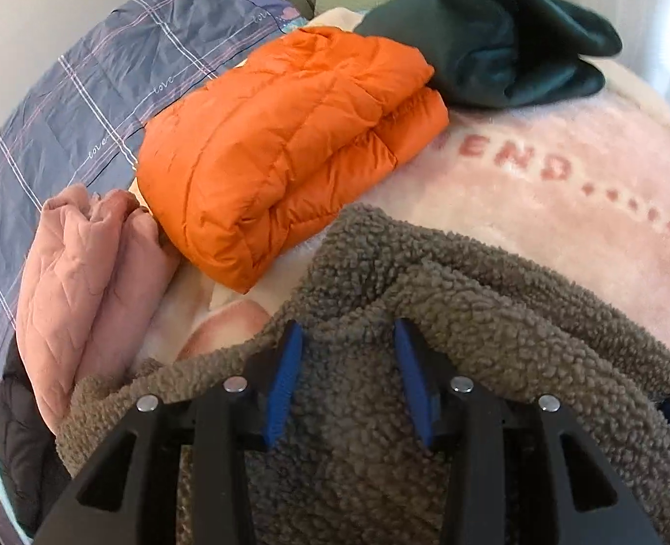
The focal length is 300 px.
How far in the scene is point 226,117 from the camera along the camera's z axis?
170 mm

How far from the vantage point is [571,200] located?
6.06 inches

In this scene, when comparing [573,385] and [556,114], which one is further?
[556,114]

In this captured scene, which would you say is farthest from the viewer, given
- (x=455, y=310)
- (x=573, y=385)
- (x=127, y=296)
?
(x=127, y=296)

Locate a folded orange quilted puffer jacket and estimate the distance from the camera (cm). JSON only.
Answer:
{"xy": [287, 137], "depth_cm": 15.6}

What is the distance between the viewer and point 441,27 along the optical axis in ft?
0.57

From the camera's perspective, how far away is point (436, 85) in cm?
21.0

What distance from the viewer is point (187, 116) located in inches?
8.73

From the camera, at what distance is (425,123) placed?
0.20 meters

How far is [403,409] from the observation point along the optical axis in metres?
0.10

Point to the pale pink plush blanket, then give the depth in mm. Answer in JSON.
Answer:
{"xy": [565, 197], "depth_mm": 157}

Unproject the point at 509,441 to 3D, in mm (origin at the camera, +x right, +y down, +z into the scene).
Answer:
(46, 46, 62)

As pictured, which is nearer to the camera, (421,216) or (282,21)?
(421,216)

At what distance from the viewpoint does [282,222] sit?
7.11 inches

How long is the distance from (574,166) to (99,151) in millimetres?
919

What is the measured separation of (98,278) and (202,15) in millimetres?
905

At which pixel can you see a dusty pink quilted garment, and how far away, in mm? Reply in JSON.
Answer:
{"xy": [87, 275], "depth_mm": 157}

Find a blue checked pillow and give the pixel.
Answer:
(77, 99)

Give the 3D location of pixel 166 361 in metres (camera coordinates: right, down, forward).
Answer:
(-0.123, 0.067, 0.191)

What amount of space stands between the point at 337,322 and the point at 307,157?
9.4 centimetres

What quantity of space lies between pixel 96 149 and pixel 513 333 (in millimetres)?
896

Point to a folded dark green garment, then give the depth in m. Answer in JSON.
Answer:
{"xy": [501, 35], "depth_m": 0.159}
